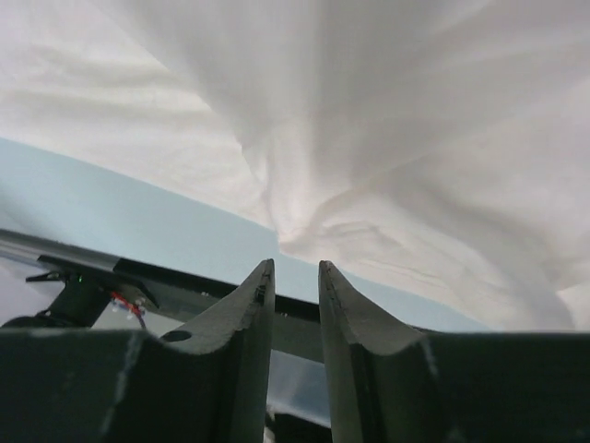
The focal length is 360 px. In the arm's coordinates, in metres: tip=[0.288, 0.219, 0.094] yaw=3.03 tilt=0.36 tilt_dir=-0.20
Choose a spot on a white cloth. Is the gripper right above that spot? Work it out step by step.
White cloth: at (404, 137)
Spot straight below the gripper: (335, 179)
Gap right in the picture ≈ 0.028 m
Gap up in the picture ≈ 0.034 m
Picture right, in the arm's axes = (cos(yaw), sin(yaw)) = (cos(3.03), sin(3.03)) = (-0.994, 0.111)
Picture up, in the arm's axes = (-sin(yaw), cos(yaw)) = (-0.111, -0.994)
Move = gap right · picture right + gap up · picture up = 0.028 · (-0.994, 0.111) + 0.034 · (-0.111, -0.994) = (-0.032, -0.031) m
Target = tip + move = (0.288, 0.219) + (-0.032, -0.031) = (0.256, 0.188) m
Length of the move = √((-0.032)² + (-0.031)²) = 0.045 m
Lined up (within 0.02 m)? 0.045 ≥ 0.02, so no
